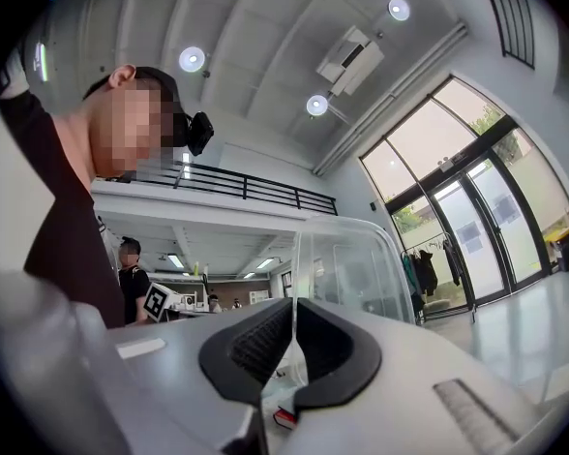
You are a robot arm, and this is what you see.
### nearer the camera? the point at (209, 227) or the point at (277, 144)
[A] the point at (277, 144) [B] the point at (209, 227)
B

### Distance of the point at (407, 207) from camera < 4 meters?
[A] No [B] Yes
B

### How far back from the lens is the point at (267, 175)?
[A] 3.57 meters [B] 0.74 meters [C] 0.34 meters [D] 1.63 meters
A

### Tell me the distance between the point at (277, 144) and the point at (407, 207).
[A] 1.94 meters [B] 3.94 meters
B

